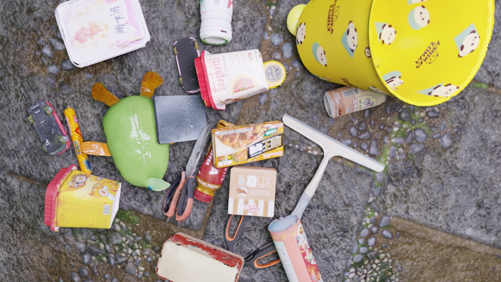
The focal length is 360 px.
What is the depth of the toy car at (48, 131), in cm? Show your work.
Edges: (35, 102), (61, 153)
Physical span parallel to the image plane ≈ 12.3 cm
Apparent span = √((61 − 35)² + (153 − 102)²) = 57 px
Distance = focal length × physical span ÷ apparent span = 360 × 12.3 ÷ 57 = 77.7 cm
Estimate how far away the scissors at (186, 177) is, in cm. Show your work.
Edges: (207, 126), (178, 226)
Physical span parallel to the image plane ≈ 21.8 cm
Apparent span = √((207 − 178)² + (226 − 126)²) = 104 px
Distance = focal length × physical span ÷ apparent span = 360 × 21.8 ÷ 104 = 75.5 cm
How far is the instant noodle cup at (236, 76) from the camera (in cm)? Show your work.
Edges: (198, 80), (266, 80)
Physical span parallel to the image plane ≈ 13.8 cm
Apparent span = 266 − 198 = 68 px
Distance = focal length × physical span ÷ apparent span = 360 × 13.8 ÷ 68 = 73.1 cm
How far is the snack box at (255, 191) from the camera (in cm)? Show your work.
Edges: (251, 166), (252, 216)
Physical span parallel to the image plane ≈ 10.5 cm
Apparent span = √((252 − 251)² + (216 − 166)²) = 50 px
Distance = focal length × physical span ÷ apparent span = 360 × 10.5 ÷ 50 = 75.6 cm
